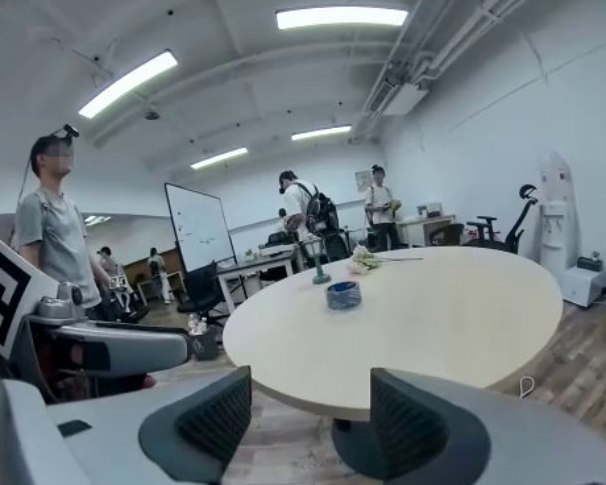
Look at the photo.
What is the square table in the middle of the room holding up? The table in the middle is rounded, not square, and it holds a roll of tape, a flower and a small stand-like object.
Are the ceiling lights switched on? Yes, they are on.
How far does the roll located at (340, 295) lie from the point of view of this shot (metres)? 0.5
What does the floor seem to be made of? The floor seems to be made of wood or wood-look planks.
